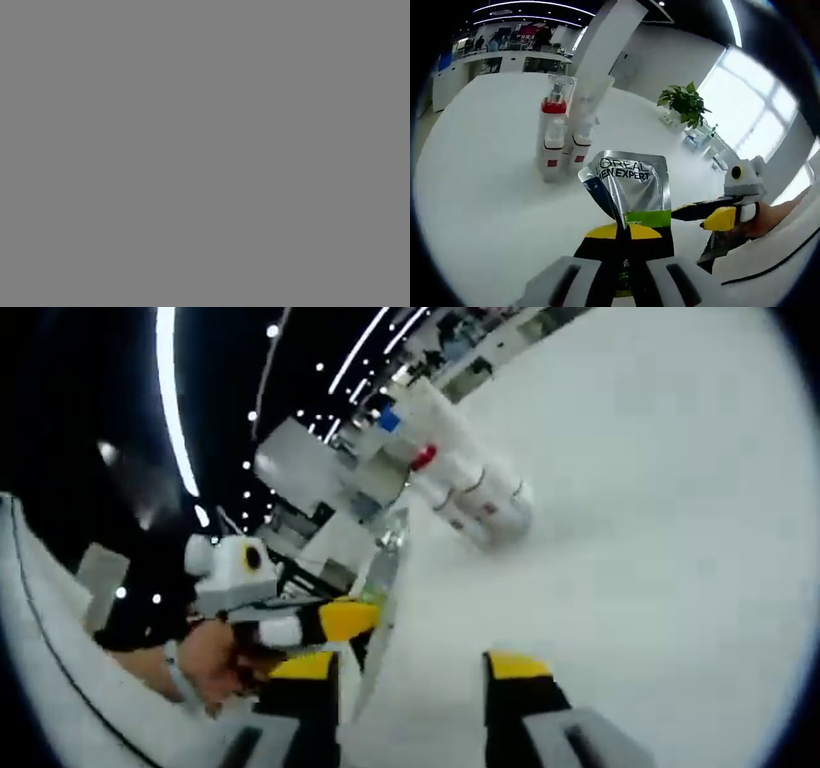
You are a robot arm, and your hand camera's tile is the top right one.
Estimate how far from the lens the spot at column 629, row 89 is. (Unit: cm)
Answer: 274.1 cm from the camera.
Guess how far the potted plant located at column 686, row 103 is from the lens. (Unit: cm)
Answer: The potted plant located at column 686, row 103 sits about 76.7 cm away.
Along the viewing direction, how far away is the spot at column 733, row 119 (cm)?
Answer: Maybe 151.9 cm.
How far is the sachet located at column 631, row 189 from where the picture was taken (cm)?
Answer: About 11.6 cm from the camera.
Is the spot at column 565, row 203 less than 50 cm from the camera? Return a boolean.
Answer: true
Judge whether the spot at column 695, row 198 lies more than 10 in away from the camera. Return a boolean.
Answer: true
